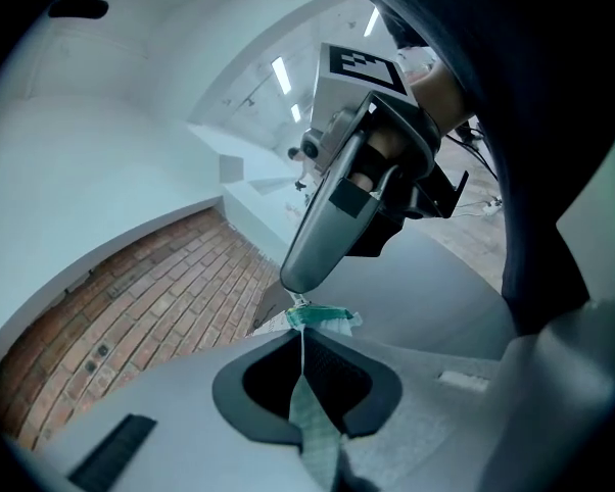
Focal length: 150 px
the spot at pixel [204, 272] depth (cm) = 71
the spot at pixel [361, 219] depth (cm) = 10
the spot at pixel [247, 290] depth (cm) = 86
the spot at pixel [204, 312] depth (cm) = 57
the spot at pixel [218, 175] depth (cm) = 96
